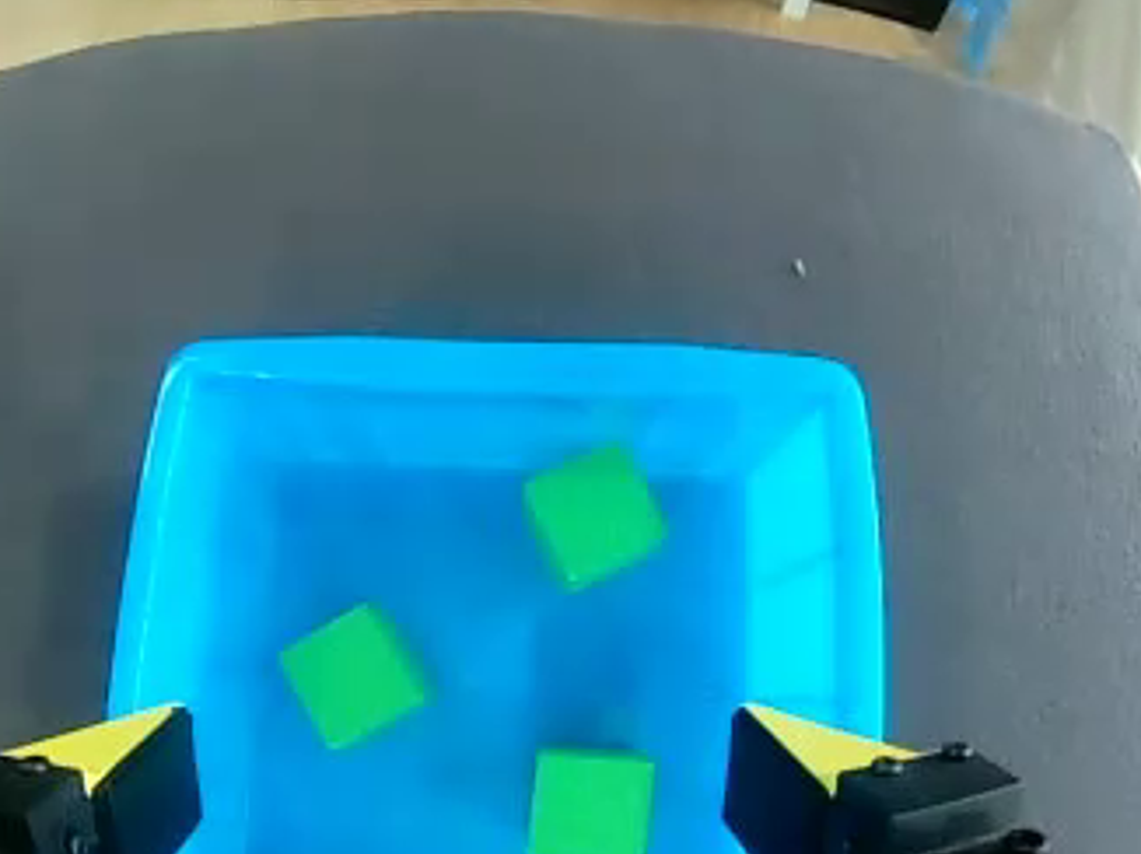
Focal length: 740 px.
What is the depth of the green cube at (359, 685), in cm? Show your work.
Physical size ≈ 3.1 cm
Opposite edges: (325, 628), (384, 727)
Size in the image = sqrt((384 - 325)^2 + (727 - 628)^2) = 115 px
Distance = focal length * physical size / size in the image = 740 * 3.1 / 115 = 19.9 cm
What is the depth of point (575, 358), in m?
0.163
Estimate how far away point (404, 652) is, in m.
0.196
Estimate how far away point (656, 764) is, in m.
0.202
